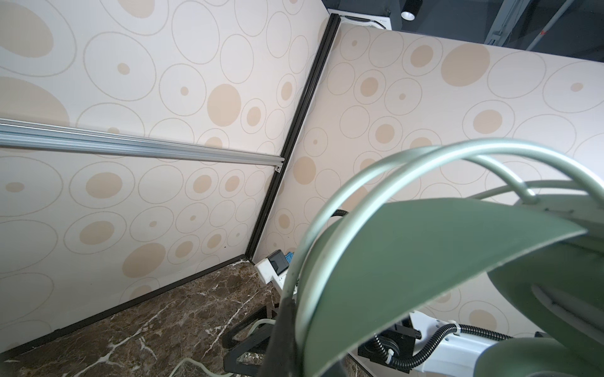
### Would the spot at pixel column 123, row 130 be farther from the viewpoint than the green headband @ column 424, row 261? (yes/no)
Yes.

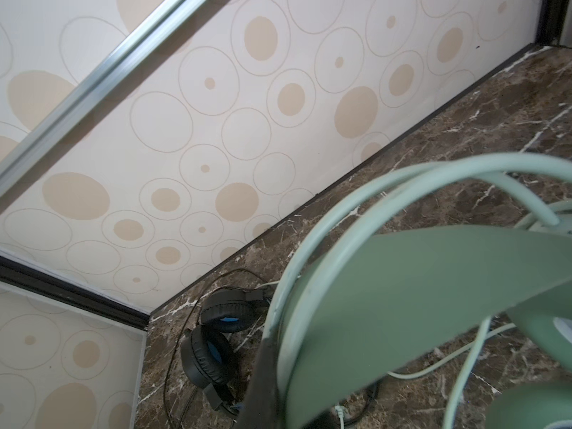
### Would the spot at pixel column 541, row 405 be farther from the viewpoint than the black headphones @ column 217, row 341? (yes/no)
No.

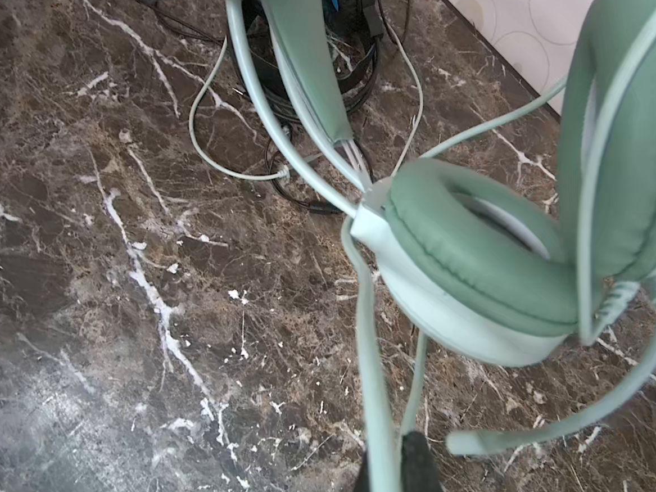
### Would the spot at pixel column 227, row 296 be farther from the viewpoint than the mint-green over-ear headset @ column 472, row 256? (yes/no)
Yes.

